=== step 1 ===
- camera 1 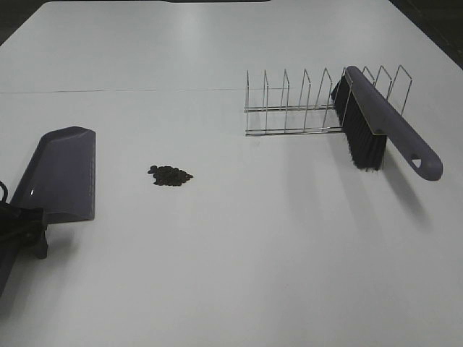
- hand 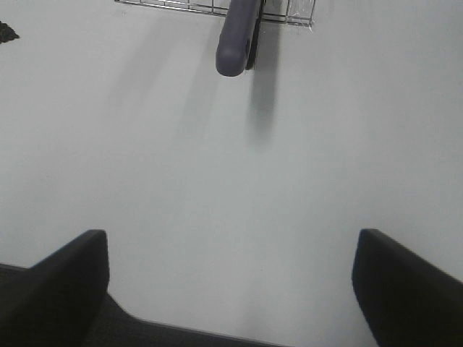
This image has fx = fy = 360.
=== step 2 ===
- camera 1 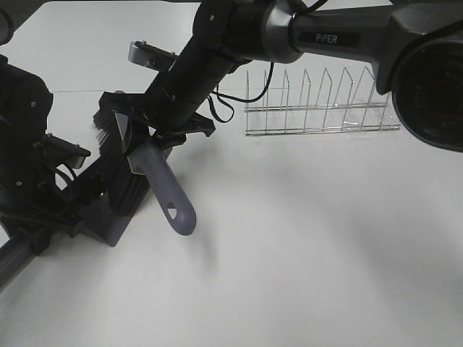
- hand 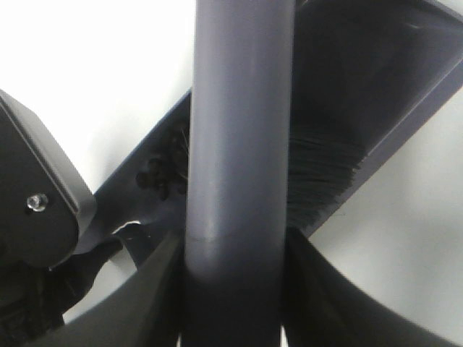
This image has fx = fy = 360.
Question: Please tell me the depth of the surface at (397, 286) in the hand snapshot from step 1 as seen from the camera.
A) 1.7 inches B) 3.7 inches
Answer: B

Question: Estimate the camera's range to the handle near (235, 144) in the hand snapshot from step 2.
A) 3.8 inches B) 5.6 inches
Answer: A

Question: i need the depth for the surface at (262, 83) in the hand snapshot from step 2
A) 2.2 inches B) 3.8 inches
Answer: B

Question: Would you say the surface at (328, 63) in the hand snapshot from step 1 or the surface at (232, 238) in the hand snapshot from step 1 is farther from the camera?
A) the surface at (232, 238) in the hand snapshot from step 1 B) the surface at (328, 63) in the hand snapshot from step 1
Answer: B

